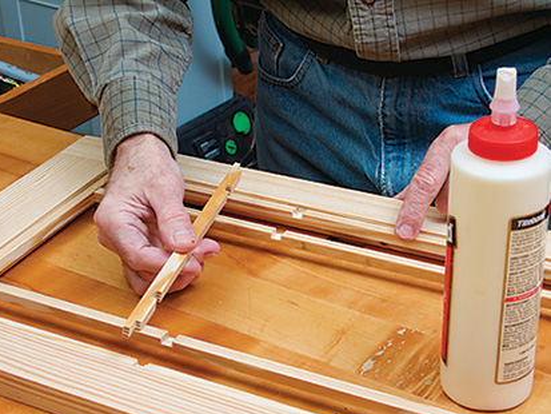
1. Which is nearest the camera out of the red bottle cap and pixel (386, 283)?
The red bottle cap
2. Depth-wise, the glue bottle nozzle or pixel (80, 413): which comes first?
The glue bottle nozzle
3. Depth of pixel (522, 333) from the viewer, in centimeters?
About 70.5 centimeters
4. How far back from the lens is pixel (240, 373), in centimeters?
About 79.4 centimeters
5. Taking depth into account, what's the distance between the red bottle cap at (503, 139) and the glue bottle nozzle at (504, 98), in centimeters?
About 2.6 centimeters
